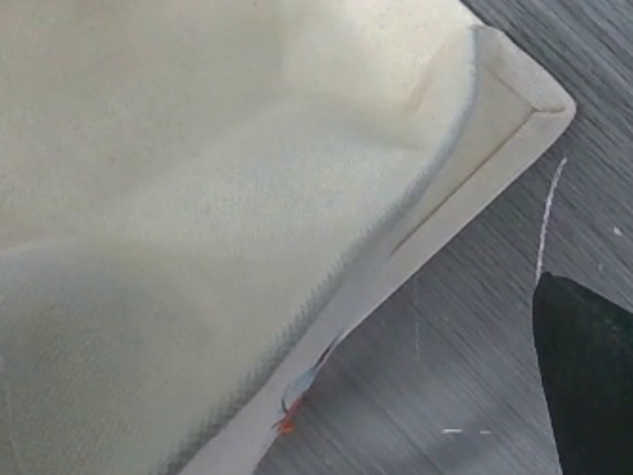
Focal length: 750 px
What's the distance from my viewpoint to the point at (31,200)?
169 millimeters
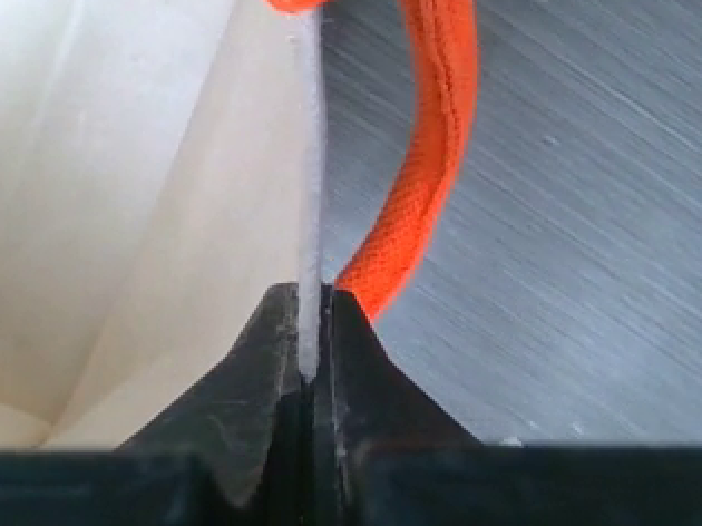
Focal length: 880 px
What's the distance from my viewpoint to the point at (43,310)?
357 millimeters
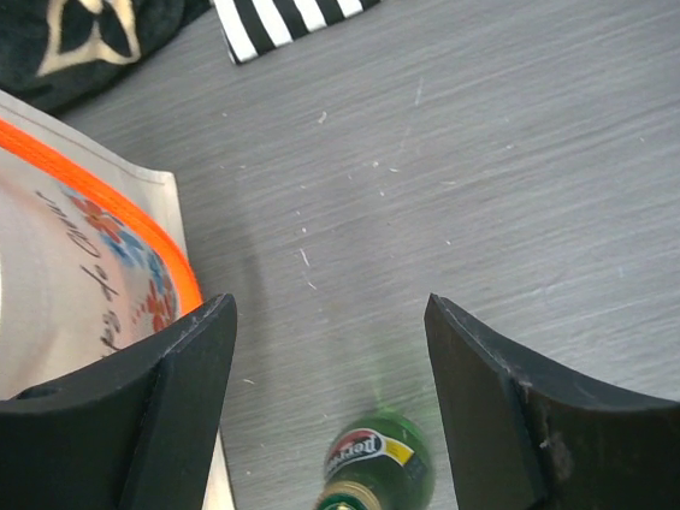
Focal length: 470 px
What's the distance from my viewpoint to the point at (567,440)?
60 millimeters
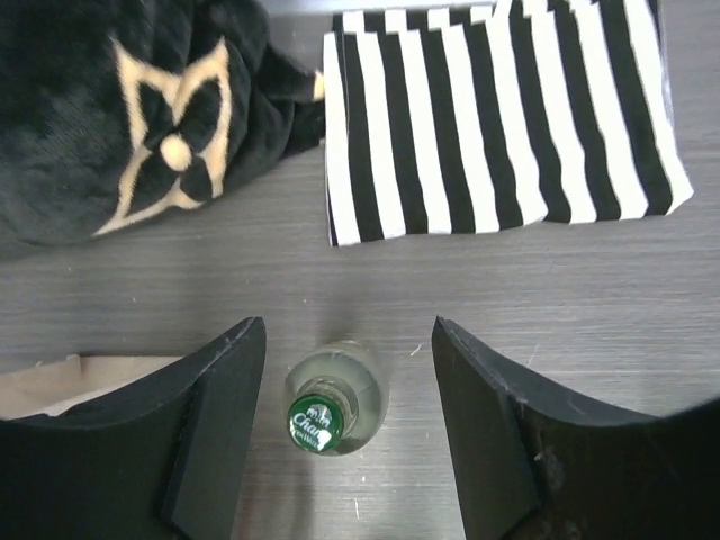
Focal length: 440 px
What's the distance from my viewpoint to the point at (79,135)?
241 millimeters
